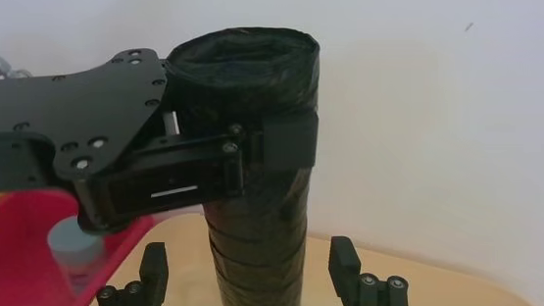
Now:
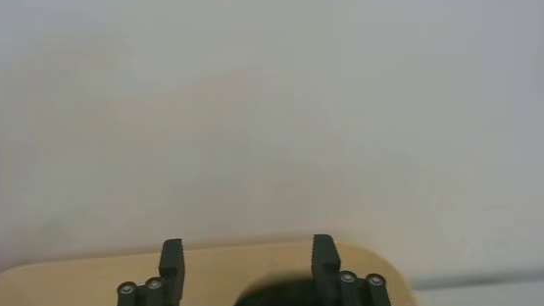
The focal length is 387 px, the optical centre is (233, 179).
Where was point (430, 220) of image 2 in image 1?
out of view
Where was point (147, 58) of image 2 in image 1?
[400, 78]
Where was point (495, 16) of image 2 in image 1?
out of view
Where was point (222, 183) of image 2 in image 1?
[405, 197]
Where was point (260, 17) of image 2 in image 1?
[518, 70]
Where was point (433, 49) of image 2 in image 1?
out of view
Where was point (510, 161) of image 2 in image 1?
out of view
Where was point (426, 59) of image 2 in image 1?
out of view
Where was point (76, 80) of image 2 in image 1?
[331, 81]
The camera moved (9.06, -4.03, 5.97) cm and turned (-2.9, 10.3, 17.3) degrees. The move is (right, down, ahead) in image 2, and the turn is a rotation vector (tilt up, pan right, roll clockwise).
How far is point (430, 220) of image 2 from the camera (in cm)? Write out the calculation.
Match in image 1: out of view, so can't triangulate
Depth: about 30.1 cm
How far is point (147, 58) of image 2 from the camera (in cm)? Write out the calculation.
Match in image 1: (400, 78)
Lens distortion: small
Corrected for the turn = (400, 78) rotated by (2.9, -10.3, -17.3) degrees = (287, 29)
Disparity in x = 287 - 147 = 140 px
Pixels from centre = 287 - 233 = 54 px
Depth = (focal length * move right - pixels from centre * move ahead) / disparity = (387 * 9.06 - 54 * 5.97) / 140 = (3506.22 - 322.38) / 140 = 3183.84 / 140 = 22.7 cm
